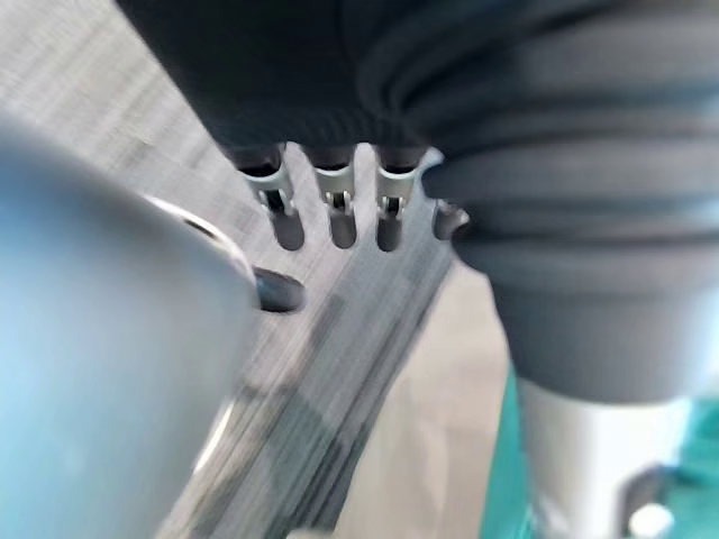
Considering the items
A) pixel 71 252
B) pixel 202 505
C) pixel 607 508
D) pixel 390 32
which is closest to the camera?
pixel 390 32

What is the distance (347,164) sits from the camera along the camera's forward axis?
5.45 inches

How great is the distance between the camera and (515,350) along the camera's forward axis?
0.075 meters

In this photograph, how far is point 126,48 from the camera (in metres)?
0.570

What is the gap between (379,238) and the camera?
19.6cm

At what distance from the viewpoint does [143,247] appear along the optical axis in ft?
0.530

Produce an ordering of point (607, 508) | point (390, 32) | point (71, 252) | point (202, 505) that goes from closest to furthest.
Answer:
point (390, 32) < point (607, 508) < point (71, 252) < point (202, 505)

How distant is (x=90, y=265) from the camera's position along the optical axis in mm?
143

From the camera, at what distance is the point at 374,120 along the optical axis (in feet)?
0.262

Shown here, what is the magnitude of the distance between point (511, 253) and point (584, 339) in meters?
0.020

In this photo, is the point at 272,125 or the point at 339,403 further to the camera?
the point at 339,403

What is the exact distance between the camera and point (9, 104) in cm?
51.5

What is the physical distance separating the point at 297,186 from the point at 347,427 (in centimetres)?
42.8

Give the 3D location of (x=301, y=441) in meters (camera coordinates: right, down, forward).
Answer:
(-0.110, 0.265, 0.559)

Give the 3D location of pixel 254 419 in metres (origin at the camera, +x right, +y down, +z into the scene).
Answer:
(-0.183, 0.223, 0.547)

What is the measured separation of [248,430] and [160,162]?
459 mm

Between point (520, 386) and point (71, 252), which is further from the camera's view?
point (71, 252)

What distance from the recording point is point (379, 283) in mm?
621

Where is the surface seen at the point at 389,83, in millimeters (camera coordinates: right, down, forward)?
(4, -35, 61)

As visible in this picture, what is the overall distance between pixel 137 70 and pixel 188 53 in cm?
68.6

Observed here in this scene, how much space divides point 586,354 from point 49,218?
186 mm

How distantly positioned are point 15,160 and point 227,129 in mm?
114

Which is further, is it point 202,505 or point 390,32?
point 202,505
